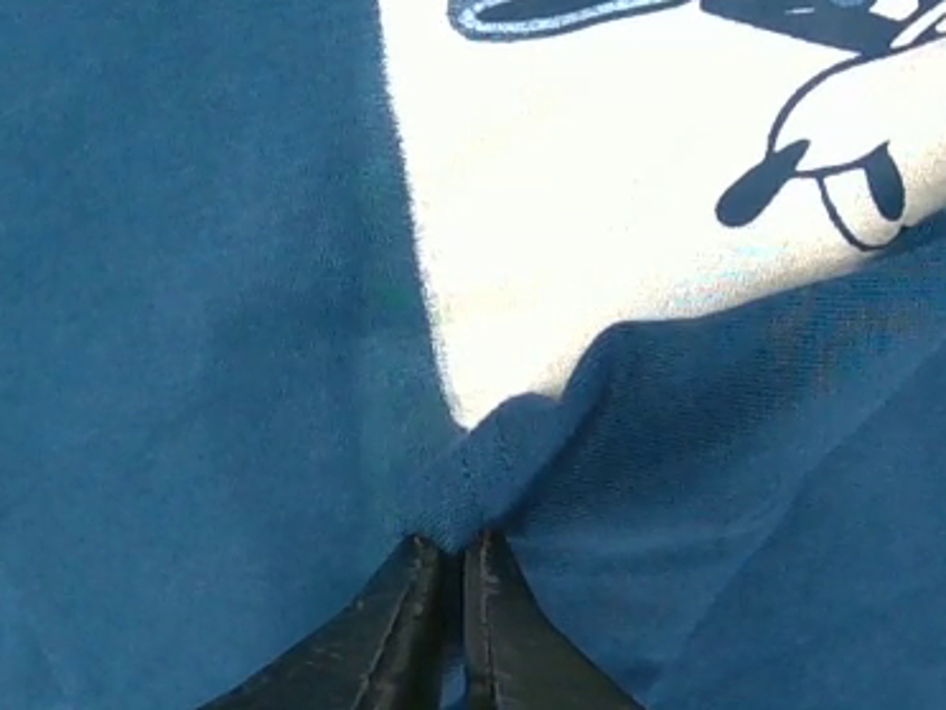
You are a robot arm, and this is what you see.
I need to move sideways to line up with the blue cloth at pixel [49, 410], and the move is 0.075 m left.
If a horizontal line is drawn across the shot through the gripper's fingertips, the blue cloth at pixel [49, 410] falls above it.
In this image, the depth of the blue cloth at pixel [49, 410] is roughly 0.181 m.
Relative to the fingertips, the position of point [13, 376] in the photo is higher.
